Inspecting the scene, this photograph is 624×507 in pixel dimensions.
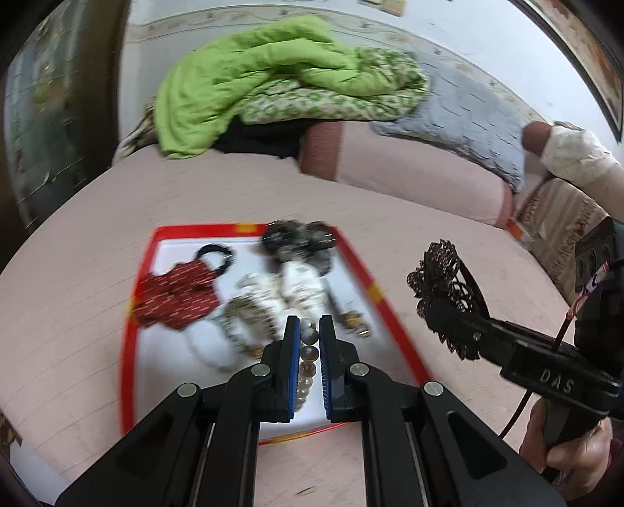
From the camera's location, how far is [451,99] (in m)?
0.534

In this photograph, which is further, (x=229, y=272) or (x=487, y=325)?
(x=229, y=272)

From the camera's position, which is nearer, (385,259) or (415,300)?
(415,300)

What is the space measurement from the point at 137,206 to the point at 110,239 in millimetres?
101

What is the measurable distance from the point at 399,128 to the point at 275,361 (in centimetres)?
67.9

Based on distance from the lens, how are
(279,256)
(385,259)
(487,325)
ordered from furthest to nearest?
(385,259)
(279,256)
(487,325)

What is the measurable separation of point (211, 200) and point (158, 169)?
22.0 cm

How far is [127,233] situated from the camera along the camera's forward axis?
11.34 inches

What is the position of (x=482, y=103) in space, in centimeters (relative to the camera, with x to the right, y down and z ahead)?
(60.9, -55.5, 54.4)

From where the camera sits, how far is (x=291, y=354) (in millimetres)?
89

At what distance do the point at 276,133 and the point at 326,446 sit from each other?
68.6 cm

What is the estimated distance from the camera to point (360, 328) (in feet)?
0.810

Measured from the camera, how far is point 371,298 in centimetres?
27.7

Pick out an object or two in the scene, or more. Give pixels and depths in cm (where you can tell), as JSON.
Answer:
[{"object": "grey quilt", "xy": [468, 117], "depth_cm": 55.0}, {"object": "pearl bracelet", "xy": [307, 359]}, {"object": "green blanket", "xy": [250, 90], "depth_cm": 53.3}, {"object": "black hair tie", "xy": [217, 254]}, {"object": "dark scrunchie", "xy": [300, 238], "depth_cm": 27.8}, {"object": "pink bolster", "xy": [410, 164], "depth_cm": 60.2}]

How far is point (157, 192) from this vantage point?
393 millimetres

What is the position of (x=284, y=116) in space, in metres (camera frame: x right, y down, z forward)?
(-0.069, -0.387, 0.557)

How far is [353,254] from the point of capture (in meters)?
0.315

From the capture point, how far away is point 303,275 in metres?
0.228
